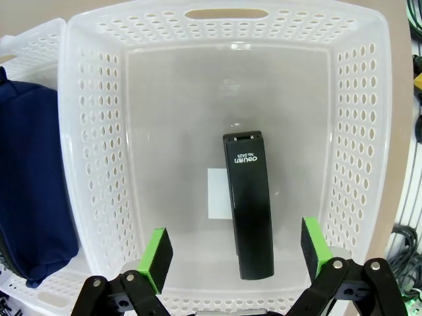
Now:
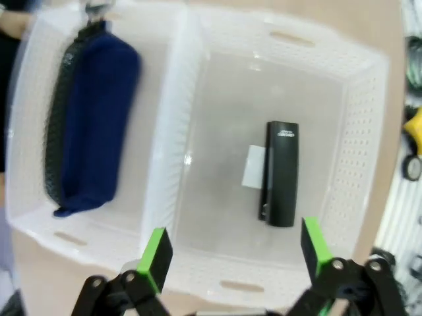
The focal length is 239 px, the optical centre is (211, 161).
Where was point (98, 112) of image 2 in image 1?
[24, 175]
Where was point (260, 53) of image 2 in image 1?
[193, 39]
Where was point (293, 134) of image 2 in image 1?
[255, 157]
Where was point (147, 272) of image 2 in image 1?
on the gripper
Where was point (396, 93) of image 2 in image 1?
[403, 51]
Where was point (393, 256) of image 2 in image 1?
[414, 229]
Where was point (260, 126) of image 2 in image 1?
[217, 139]
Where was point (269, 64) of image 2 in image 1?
[211, 50]
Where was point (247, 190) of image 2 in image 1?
[217, 222]
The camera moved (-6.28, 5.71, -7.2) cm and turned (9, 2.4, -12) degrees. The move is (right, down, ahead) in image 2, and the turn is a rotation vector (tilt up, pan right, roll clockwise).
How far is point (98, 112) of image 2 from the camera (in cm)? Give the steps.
In image 1: (24, 175)
Lens distortion: too large to triangulate
Depth: about 24.2 cm
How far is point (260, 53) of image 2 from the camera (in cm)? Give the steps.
In image 1: (193, 39)
Lens distortion: too large to triangulate
Depth: about 26.5 cm
